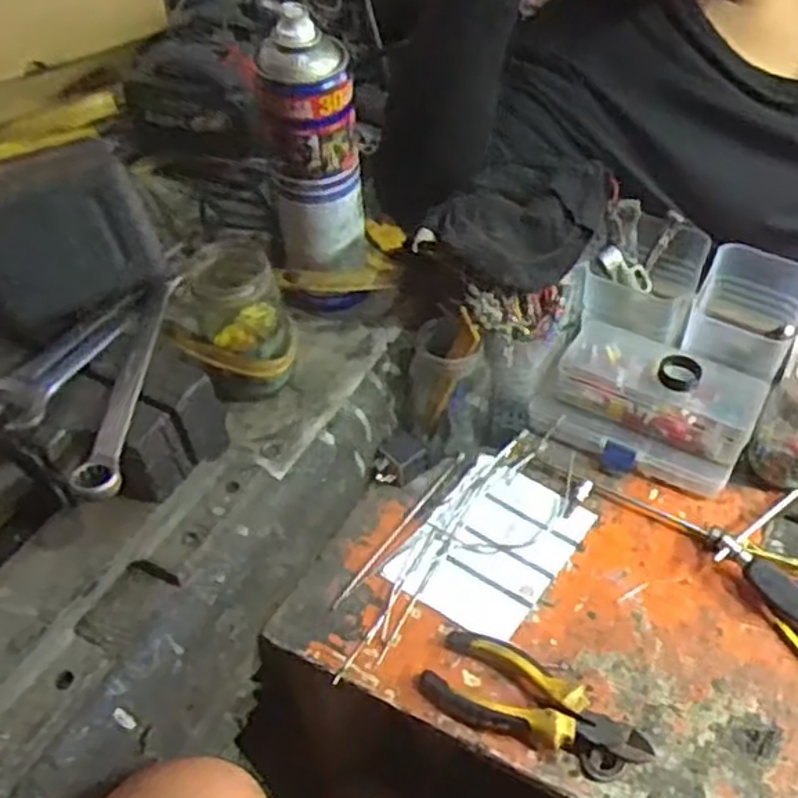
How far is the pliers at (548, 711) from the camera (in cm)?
57.5
